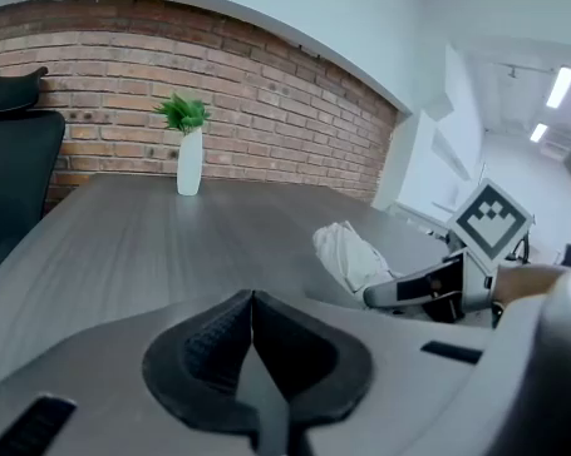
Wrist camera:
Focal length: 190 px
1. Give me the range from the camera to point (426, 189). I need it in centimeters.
157.0 cm
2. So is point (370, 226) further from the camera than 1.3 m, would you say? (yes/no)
No
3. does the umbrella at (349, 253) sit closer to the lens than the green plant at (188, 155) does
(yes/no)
Yes
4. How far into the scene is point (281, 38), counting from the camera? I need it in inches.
23.4 in
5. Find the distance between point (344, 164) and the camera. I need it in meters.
1.191 m
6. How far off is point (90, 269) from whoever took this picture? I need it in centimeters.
18.7 cm
